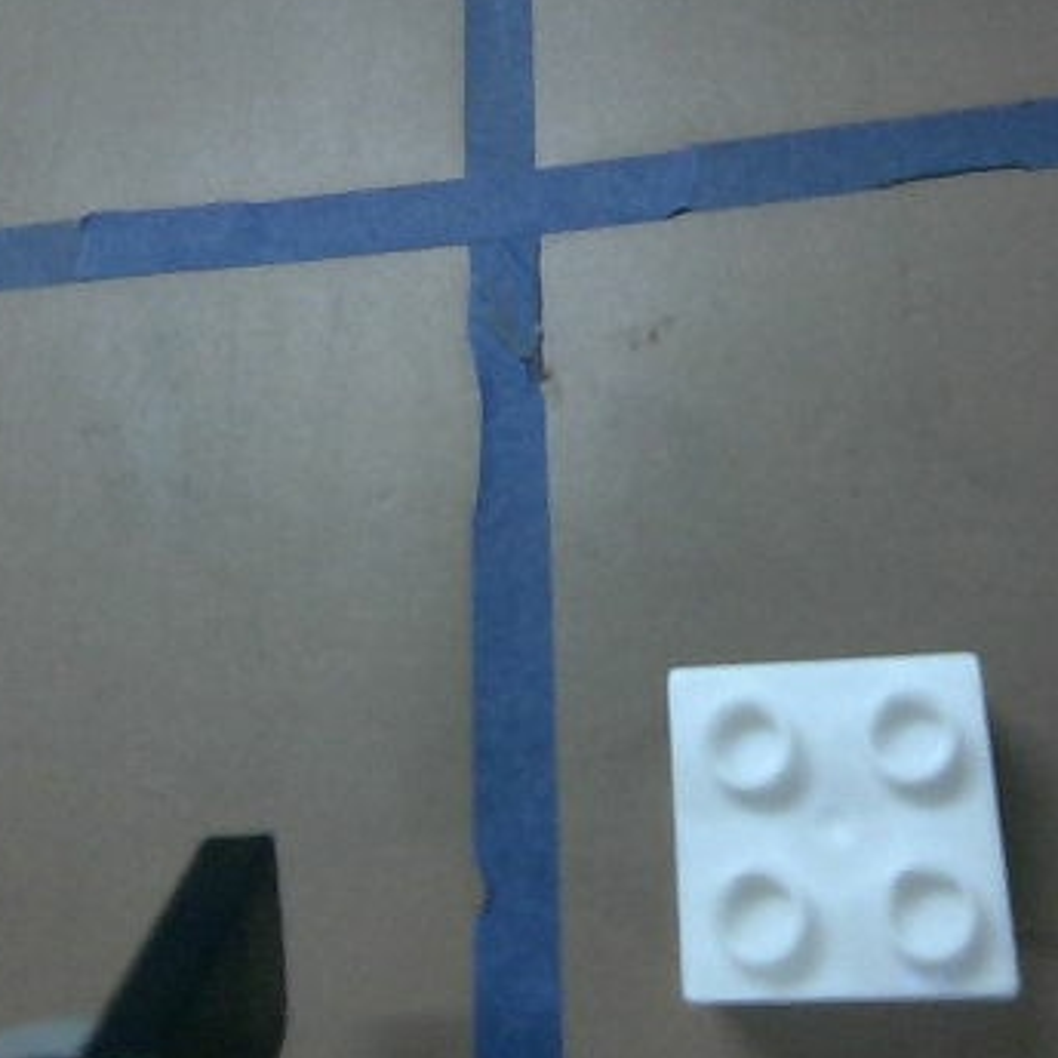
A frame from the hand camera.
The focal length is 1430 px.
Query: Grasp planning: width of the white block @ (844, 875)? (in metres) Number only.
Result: 0.031
